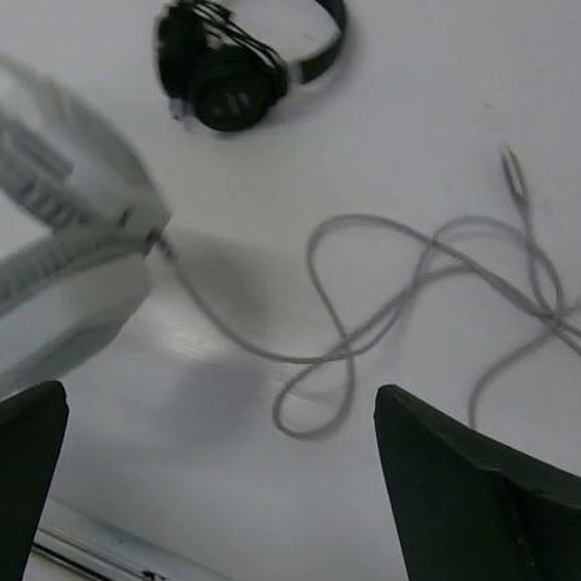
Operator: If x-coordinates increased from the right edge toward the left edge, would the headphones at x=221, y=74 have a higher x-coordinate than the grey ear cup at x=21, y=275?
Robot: no
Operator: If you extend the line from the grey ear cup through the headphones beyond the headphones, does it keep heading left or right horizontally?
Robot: right
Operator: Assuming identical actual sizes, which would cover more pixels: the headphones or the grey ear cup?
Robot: the grey ear cup
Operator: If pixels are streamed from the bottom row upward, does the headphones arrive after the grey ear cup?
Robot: yes
